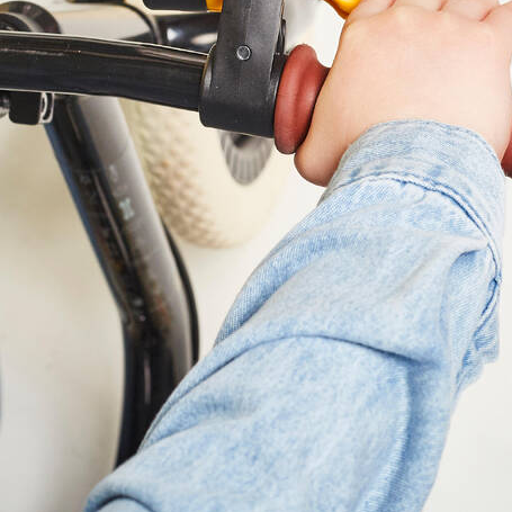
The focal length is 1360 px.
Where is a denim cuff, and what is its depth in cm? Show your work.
Pixel: (432, 167)
Endpoints: (356, 142), (504, 191)
Apparent size = sqrt((504 - 356)^2 + (191 - 142)^2) = 156 px
Physical size: about 5.1 cm
Depth = focal length * physical size / apparent size = 1360 * 5.1 / 156 = 44.5 cm
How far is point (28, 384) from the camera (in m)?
0.93
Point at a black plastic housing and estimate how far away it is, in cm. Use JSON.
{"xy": [250, 26], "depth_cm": 44.4}
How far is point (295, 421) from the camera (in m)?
0.39
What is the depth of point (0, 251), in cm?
95.1
